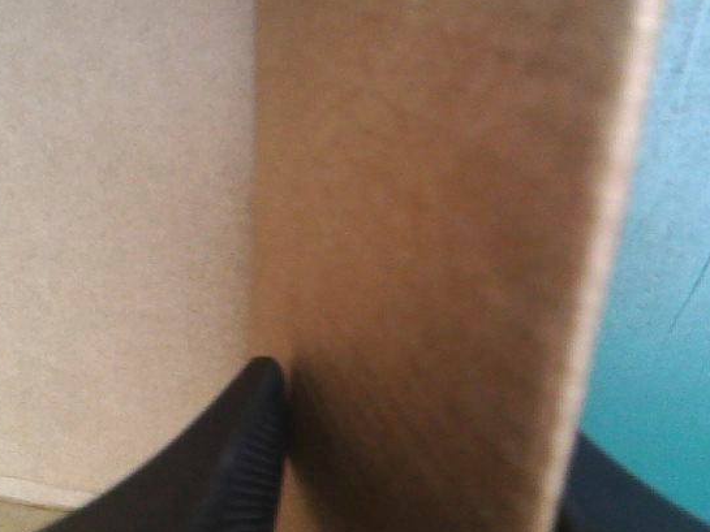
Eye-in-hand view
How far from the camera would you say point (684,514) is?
2.9 inches
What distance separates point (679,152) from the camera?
5.9 inches
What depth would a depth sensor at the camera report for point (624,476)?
3.2 inches
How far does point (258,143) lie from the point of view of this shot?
6.1 inches
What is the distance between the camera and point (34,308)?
7.1 inches
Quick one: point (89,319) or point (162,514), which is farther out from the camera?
Point (89,319)
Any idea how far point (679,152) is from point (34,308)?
6.7 inches
